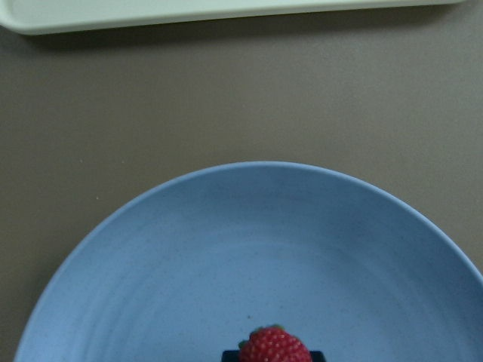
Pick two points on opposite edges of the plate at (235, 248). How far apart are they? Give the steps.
Actual size ≈ 8.6 cm
Opposite edges: (249, 162), (249, 331)
Size in pixels = 331 - 162 = 169 px
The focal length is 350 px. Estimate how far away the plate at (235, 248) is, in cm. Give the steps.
Depth = focal length · actual size / size in pixels = 350 · 8.6 / 169 = 17.8 cm
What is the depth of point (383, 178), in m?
0.190
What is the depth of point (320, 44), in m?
0.204
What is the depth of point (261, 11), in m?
0.199
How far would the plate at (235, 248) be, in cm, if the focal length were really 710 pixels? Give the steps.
Depth = focal length · actual size / size in pixels = 710 · 8.6 / 169 = 36.1 cm
